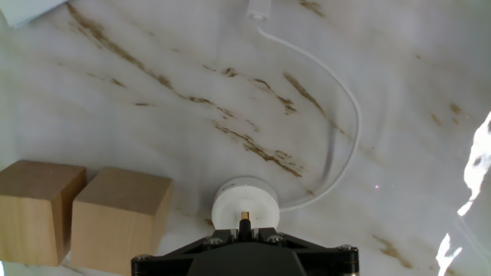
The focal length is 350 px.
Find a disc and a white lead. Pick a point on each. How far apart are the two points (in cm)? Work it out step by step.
Disc: pixel (245, 201), depth ≈ 29.4 cm
White lead: pixel (358, 131), depth ≈ 29.0 cm
Gap across the image ≈ 11.2 cm
Depth gap = 29.4 - 29.0 = 0.4 cm
Straight-line distance = √(gap across the image² + depth gap²) = √(11.2² + 0.4²) = 11.2 cm
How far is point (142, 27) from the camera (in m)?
0.264
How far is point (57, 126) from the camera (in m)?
0.294
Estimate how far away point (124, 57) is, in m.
0.272
